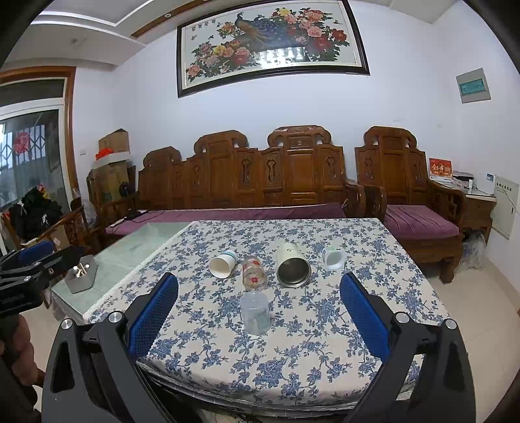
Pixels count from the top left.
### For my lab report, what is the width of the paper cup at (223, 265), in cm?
Looks like 9.3 cm.

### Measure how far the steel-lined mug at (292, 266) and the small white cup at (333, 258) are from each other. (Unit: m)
Around 0.129 m.

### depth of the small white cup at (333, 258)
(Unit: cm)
Roughly 55.4 cm.

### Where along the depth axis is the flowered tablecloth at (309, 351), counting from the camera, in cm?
I'd say 31.3 cm.

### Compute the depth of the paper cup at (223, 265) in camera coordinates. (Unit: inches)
Depth: 22.6 in.

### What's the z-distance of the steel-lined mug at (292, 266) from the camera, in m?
Depth: 0.534 m.

